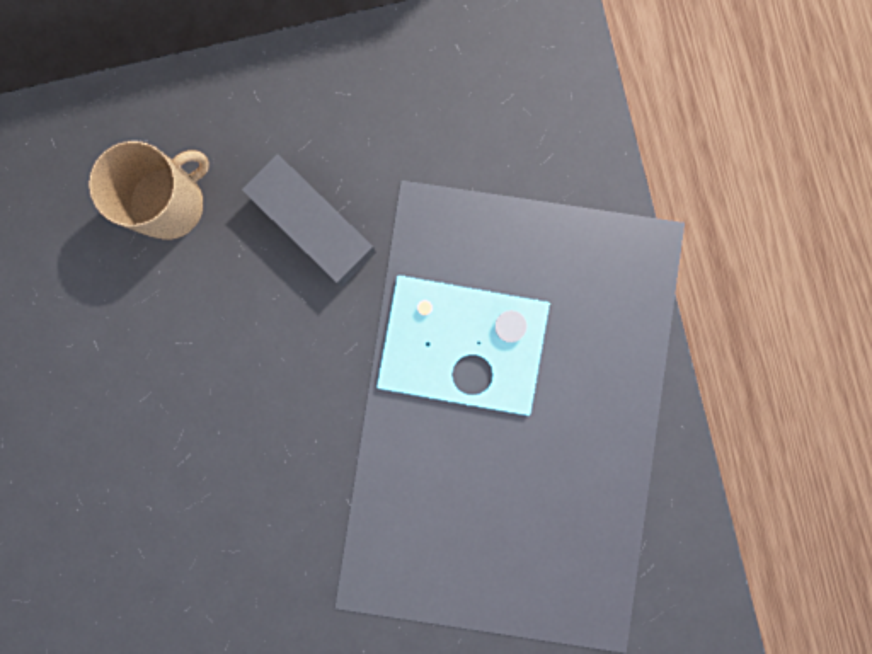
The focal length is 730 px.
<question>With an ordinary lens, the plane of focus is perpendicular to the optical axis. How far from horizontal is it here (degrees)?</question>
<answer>3°</answer>
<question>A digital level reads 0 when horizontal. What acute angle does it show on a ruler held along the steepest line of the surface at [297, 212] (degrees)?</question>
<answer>0°</answer>
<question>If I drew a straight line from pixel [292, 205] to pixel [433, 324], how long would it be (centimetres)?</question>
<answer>19.8 cm</answer>
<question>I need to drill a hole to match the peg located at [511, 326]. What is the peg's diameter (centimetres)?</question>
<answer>3.4 cm</answer>
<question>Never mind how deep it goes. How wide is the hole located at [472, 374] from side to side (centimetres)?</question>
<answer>4.6 cm</answer>
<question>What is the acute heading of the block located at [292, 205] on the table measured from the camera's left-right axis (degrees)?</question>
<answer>44°</answer>
